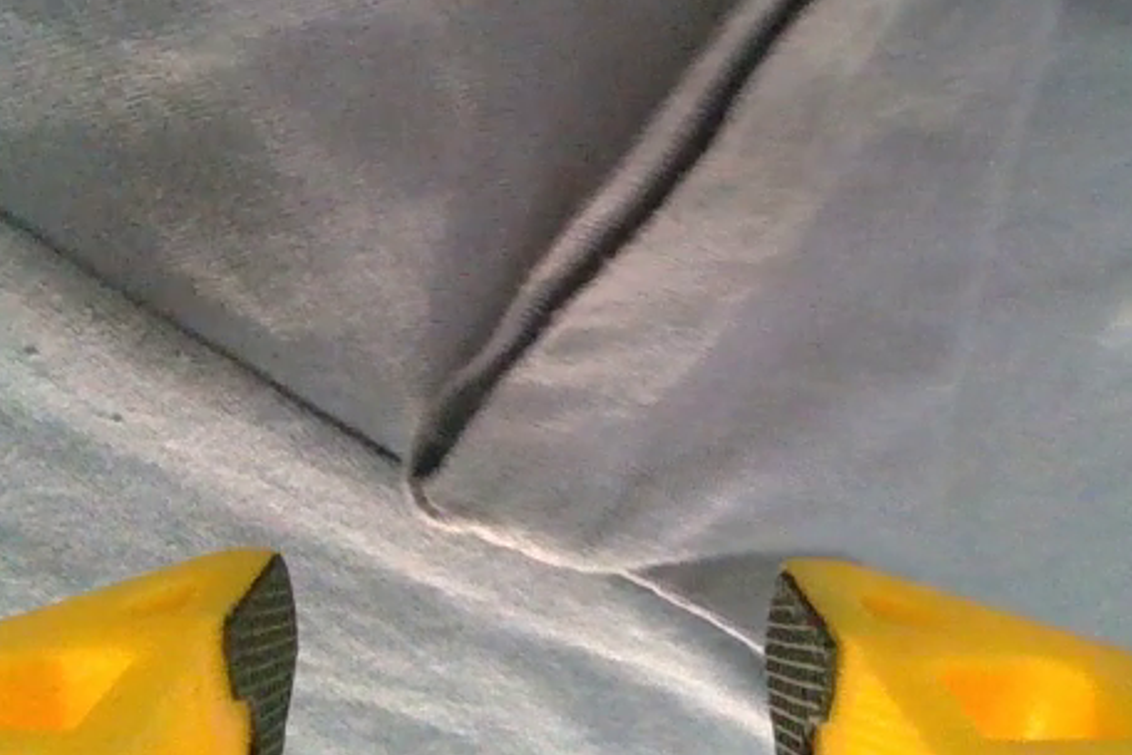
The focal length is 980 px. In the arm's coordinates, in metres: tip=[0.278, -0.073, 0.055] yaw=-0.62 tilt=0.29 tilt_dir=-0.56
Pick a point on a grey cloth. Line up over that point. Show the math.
Grey cloth: at (971, 319)
Spot straight below the gripper: (441, 378)
Error right in the picture ≈ 0.080 m
Error up in the picture ≈ 0.000 m
Picture right, in the arm's axes = (cos(yaw), sin(yaw)) = (cos(-0.62), sin(-0.62)) = (0.814, -0.581)
Picture up, in the arm's axes = (-sin(yaw), cos(yaw)) = (0.581, 0.814)
Move = error right × picture right + error up × picture up = 0.080 × (0.814, -0.581) + 0.000 × (0.581, 0.814) = (0.065, -0.046) m
Target = tip + move = (0.278, -0.073) + (0.065, -0.046) = (0.343, -0.119) m
Length of the move = √(0.065² + (-0.046)²) = 0.080 m
Lined up to begin with (within 0.02 m)? 0.080 ≥ 0.02, so no
